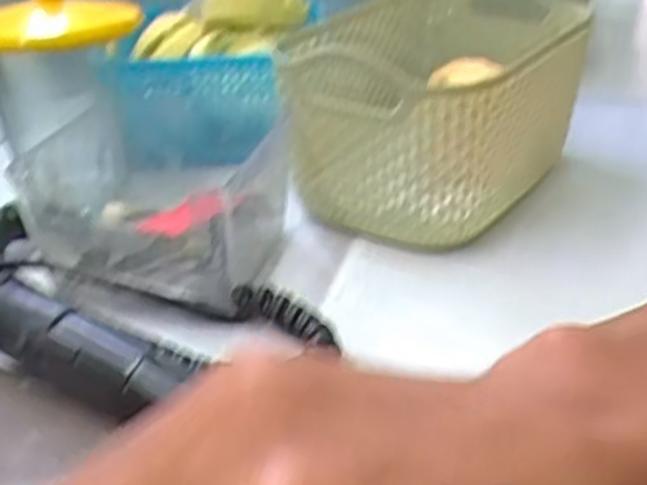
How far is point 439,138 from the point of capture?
0.34 m

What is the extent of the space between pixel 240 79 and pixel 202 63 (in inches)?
0.97

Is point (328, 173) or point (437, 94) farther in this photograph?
point (328, 173)

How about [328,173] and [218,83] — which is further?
[218,83]

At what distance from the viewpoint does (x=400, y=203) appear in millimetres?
367

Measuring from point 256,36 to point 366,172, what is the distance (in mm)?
170

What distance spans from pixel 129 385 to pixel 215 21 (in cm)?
30.2

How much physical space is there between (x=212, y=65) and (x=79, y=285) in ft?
0.55

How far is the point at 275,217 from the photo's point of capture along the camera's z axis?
0.39m

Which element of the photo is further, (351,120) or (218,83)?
(218,83)

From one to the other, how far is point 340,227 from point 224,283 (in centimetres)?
8.3

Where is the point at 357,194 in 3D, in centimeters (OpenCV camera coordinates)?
(1.5, -2.2, 37.6)

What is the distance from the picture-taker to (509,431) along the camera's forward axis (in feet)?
0.50

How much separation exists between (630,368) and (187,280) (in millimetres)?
200

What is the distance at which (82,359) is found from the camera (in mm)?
277

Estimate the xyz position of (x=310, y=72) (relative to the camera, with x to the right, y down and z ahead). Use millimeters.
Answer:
(-6, -73, 355)

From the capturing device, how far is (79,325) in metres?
0.29

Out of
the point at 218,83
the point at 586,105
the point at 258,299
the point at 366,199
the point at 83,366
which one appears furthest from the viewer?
the point at 586,105

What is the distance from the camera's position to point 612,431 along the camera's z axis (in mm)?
168

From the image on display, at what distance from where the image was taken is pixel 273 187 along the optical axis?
38.6 cm

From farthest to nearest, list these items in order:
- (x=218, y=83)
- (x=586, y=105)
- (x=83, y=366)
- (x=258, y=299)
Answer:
(x=586, y=105) → (x=218, y=83) → (x=258, y=299) → (x=83, y=366)

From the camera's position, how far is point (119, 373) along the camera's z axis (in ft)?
0.90

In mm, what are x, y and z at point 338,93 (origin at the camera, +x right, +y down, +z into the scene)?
(7, -63, 353)
